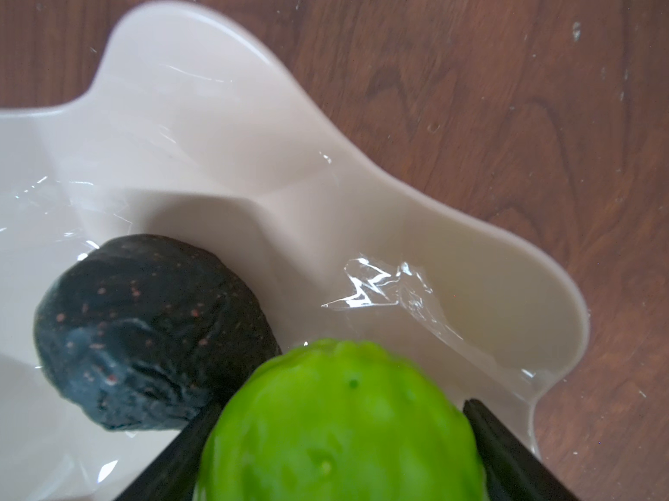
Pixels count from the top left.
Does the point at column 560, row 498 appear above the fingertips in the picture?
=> no
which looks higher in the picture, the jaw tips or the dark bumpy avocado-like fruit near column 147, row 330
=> the dark bumpy avocado-like fruit near column 147, row 330
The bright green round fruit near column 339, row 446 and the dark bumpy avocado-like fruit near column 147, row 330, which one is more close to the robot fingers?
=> bright green round fruit
